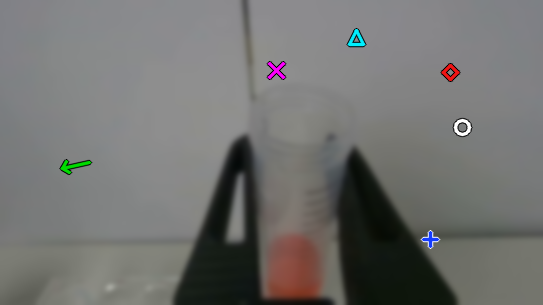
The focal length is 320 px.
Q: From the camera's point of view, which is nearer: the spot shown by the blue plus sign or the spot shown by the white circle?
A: The spot shown by the white circle
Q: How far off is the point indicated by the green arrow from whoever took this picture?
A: 35.2 cm
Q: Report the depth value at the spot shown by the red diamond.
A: 28.8 cm
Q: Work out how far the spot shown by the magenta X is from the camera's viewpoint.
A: 28.3 cm
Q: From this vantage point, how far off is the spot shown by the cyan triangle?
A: 26.9 cm
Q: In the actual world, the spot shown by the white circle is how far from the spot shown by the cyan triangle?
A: 14.8 cm
